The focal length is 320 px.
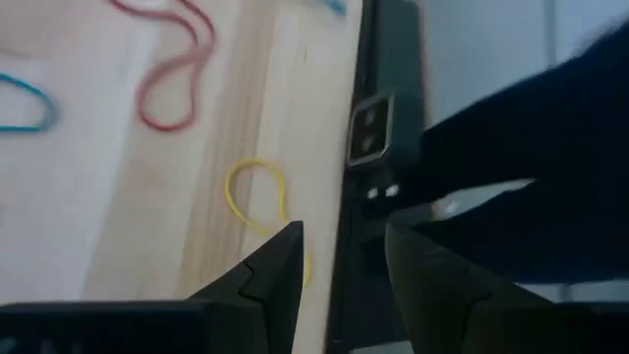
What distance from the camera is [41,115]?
0.171 meters

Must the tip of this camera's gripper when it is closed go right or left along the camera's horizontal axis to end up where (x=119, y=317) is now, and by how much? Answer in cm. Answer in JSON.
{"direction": "left", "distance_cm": 3.2}

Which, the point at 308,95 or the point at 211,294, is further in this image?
the point at 308,95

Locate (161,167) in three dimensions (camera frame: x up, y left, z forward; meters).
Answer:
(0.008, 0.094, 0.192)

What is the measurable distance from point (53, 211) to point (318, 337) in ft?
0.571

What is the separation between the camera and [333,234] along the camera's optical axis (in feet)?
0.765

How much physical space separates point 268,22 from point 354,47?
0.243 ft

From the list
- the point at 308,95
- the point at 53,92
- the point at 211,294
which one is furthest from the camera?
the point at 308,95

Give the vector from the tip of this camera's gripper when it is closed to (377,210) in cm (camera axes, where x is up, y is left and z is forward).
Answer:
(-0.5, -3.7, 14.0)

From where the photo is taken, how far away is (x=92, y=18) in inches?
7.44

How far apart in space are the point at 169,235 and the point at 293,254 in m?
0.136

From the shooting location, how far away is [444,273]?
6.9cm

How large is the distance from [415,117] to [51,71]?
0.740ft

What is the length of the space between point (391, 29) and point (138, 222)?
0.849 feet

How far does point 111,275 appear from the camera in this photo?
0.569 feet

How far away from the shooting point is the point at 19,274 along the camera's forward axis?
158mm

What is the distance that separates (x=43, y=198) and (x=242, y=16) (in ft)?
0.554

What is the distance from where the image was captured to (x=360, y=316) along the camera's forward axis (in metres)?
0.230

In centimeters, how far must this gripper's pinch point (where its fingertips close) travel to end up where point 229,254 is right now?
11.6

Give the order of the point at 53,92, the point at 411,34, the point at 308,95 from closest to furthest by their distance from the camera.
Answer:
the point at 53,92, the point at 308,95, the point at 411,34

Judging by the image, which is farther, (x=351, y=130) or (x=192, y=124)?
(x=351, y=130)

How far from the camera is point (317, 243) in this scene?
0.227 meters

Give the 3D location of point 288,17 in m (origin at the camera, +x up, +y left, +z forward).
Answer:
(0.126, 0.022, 0.245)

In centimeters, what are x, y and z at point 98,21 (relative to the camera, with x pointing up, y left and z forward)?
(9.6, 13.2, 19.0)

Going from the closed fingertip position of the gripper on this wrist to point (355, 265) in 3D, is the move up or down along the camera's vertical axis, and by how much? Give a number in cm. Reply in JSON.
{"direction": "down", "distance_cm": 4.3}

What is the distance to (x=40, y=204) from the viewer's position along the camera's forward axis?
0.543ft

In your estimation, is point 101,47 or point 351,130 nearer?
point 101,47
